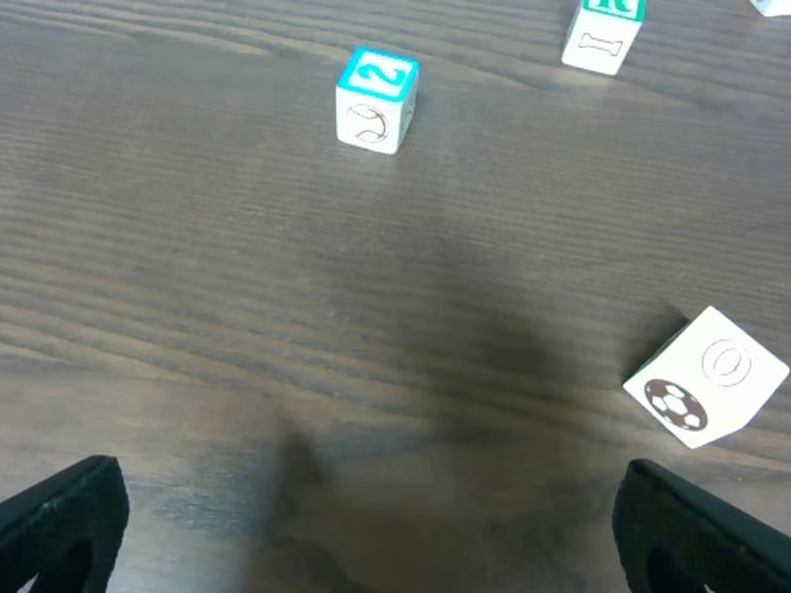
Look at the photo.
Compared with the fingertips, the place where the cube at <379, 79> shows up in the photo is higher.
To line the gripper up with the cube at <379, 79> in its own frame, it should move 0.6cm right and 5.5cm up.
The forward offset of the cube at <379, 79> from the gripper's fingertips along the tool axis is 17.1cm.
